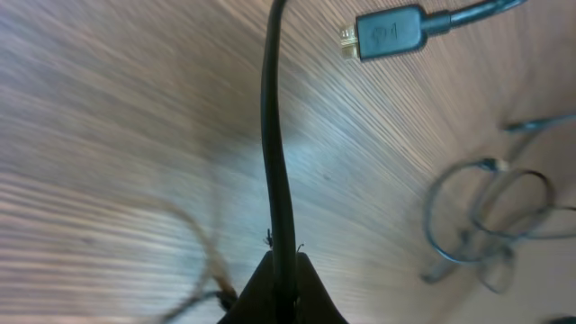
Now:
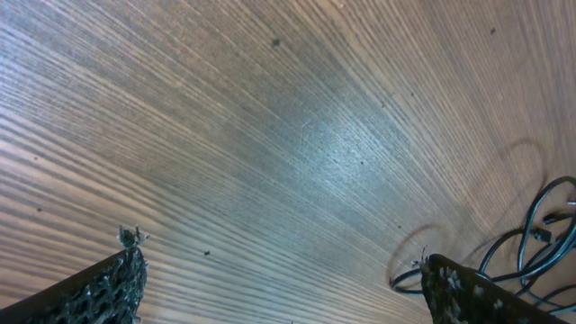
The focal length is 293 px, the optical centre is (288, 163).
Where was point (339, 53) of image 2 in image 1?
out of view
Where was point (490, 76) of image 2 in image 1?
out of view
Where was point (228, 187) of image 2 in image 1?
[83, 154]
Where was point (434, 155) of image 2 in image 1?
[343, 88]
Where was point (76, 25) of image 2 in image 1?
out of view
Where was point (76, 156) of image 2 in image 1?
out of view
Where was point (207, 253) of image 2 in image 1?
[89, 240]
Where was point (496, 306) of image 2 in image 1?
on the gripper
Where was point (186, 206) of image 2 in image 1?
[31, 186]
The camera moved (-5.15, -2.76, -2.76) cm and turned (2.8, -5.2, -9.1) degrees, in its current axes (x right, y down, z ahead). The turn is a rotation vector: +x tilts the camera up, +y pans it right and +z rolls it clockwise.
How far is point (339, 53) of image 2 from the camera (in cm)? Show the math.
In image 1: out of view, so can't triangulate
Estimated depth ≈ 15.9 cm
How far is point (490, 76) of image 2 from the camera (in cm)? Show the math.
In image 1: out of view, so can't triangulate
Estimated depth ≈ 20.2 cm
